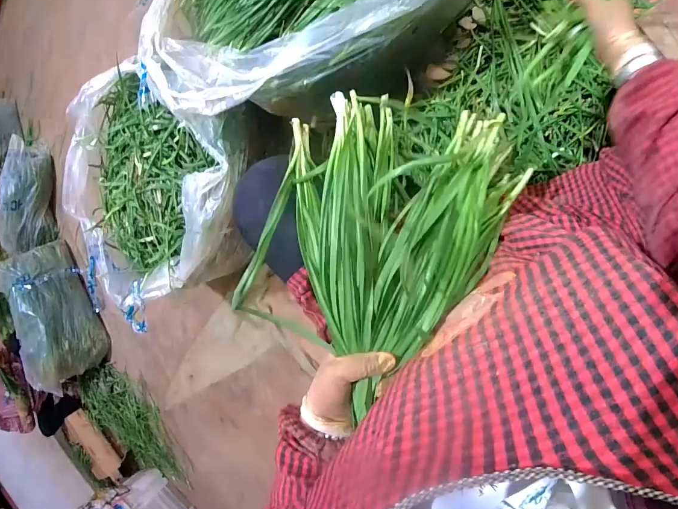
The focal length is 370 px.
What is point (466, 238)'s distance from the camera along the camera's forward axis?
13.05 inches

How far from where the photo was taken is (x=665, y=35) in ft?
0.945

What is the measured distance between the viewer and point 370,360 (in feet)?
1.125

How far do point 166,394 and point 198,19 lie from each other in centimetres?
136.0

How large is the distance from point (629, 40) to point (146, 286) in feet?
2.761

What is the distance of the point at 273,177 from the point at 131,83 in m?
0.590

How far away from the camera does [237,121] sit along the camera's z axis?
61.3 cm

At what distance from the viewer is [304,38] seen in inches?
17.70

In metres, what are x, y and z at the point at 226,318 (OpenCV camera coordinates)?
(-0.337, 0.187, 1.049)

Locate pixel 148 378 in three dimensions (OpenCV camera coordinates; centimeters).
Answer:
(-86.1, 53.6, 140.4)

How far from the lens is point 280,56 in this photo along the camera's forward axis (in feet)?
1.530

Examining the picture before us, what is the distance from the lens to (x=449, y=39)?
58.3 cm

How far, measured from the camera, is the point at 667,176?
0.662 ft

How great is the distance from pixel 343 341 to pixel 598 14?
43.1cm

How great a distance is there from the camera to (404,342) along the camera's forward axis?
0.348 m

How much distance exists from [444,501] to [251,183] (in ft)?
1.206

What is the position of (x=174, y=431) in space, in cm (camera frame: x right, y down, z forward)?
(-77.1, 76.5, 138.8)
